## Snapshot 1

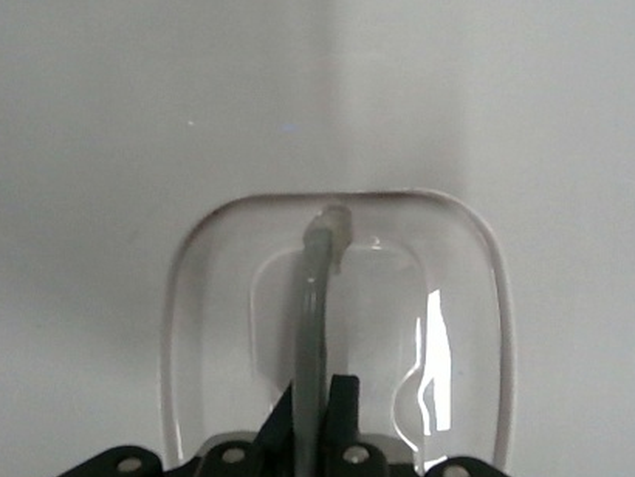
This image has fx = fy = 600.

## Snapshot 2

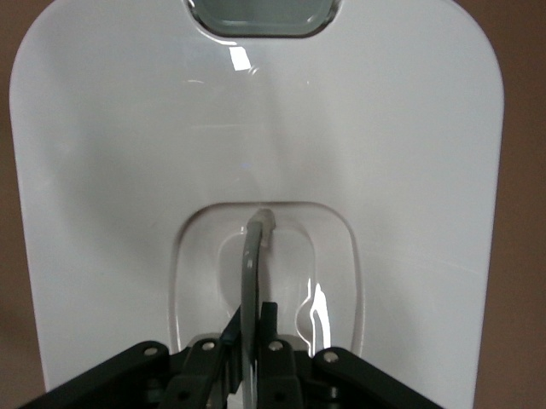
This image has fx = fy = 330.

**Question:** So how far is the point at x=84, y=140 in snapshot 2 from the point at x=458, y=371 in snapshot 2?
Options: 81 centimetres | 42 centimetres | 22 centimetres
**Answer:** 22 centimetres

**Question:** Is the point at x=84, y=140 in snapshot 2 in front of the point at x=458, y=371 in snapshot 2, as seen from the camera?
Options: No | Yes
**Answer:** Yes

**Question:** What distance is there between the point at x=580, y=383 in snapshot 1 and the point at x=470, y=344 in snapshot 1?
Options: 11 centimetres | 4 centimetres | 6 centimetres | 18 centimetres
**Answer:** 4 centimetres

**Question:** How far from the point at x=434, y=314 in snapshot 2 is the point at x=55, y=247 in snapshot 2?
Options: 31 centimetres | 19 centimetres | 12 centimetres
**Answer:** 19 centimetres

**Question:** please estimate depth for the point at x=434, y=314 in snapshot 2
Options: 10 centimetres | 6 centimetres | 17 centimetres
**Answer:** 17 centimetres

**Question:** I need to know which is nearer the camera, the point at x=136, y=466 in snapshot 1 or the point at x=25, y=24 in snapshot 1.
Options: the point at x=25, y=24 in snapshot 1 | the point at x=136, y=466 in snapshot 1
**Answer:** the point at x=136, y=466 in snapshot 1

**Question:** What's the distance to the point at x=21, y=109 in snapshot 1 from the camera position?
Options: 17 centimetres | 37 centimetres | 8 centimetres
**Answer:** 17 centimetres

